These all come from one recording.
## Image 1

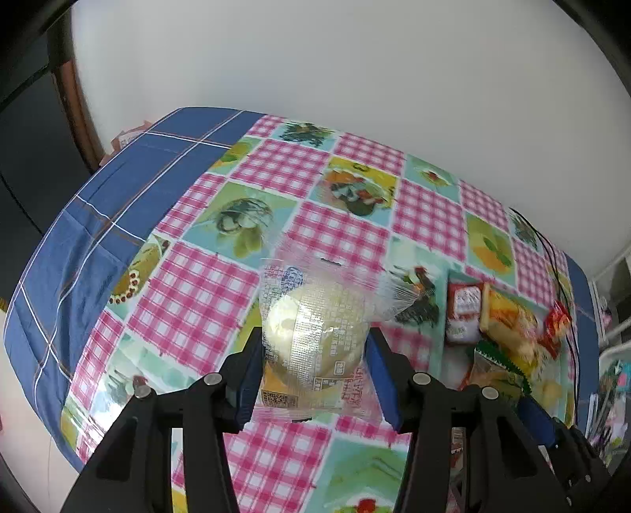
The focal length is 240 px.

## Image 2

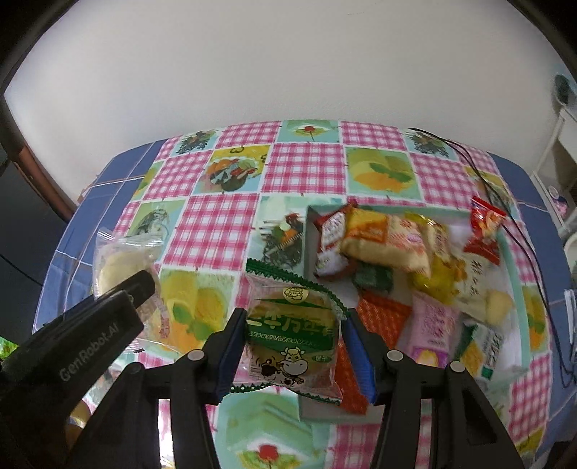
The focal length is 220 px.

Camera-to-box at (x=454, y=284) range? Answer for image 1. about 25.7 centimetres
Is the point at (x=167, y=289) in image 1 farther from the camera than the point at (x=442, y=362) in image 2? yep
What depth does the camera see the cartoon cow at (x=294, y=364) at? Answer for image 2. about 9.9 centimetres
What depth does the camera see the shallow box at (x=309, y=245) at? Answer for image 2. about 24.1 centimetres
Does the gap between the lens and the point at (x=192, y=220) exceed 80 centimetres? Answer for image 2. nope
